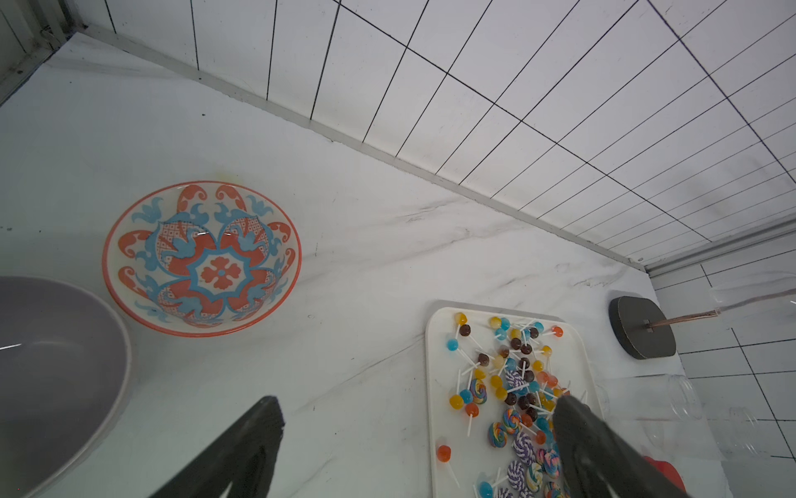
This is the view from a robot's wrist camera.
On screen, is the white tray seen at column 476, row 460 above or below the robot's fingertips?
In the picture, the white tray seen at column 476, row 460 is below the robot's fingertips.
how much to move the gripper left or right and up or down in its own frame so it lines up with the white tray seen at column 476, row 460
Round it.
It's 7 cm to the right and 24 cm down.
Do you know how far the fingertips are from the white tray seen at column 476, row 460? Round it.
approx 28 cm
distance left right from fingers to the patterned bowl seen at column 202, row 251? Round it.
About 18 cm to the left, I think.
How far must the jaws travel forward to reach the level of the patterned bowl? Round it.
That'd be 15 cm.
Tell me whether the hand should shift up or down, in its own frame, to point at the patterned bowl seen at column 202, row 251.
It's down in the gripper's frame.
